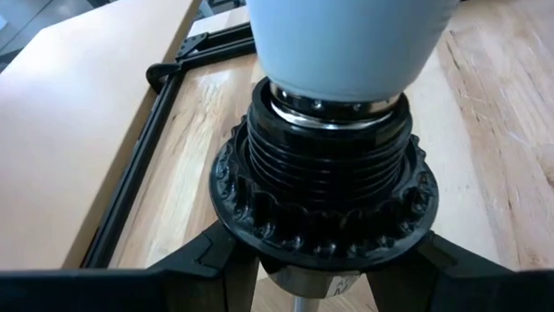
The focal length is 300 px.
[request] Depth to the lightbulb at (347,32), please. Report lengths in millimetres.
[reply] 46 millimeters
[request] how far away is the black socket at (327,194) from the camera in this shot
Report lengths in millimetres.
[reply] 61 millimeters
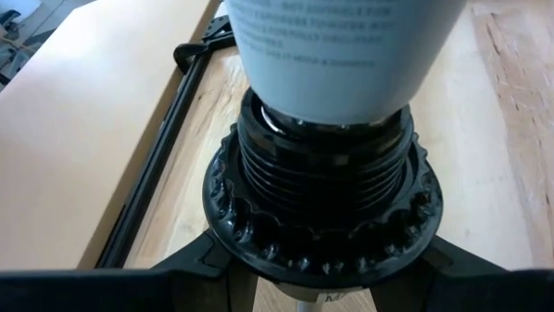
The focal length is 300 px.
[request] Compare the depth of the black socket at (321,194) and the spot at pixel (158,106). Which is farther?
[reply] the spot at pixel (158,106)
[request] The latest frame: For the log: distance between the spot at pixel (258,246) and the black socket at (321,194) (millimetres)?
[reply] 18 millimeters
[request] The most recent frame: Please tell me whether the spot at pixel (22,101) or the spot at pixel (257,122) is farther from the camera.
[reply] the spot at pixel (22,101)
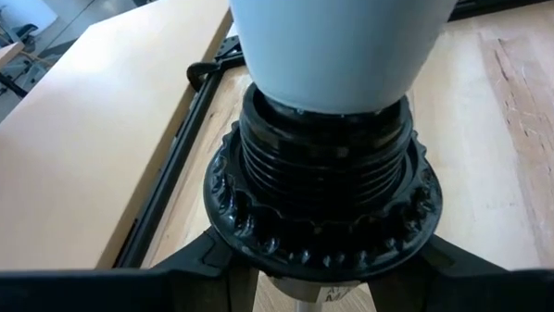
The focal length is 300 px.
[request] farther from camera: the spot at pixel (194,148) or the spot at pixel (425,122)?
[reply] the spot at pixel (194,148)
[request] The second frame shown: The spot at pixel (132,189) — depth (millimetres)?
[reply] 447 millimeters
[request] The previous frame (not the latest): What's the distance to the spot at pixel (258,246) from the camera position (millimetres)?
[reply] 65 millimeters
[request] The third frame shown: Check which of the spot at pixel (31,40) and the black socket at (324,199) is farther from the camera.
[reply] the spot at pixel (31,40)
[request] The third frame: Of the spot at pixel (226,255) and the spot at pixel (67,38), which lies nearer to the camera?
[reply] the spot at pixel (226,255)
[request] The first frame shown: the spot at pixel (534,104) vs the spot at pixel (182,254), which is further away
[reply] the spot at pixel (534,104)
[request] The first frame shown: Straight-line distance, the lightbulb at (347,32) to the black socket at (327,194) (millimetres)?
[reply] 31 millimeters
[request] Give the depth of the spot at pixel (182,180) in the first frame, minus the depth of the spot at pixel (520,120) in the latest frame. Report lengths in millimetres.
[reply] 112 millimeters
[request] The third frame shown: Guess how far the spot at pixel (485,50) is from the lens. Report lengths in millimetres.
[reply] 383 millimeters
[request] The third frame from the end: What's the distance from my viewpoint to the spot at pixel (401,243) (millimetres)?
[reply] 62 millimeters
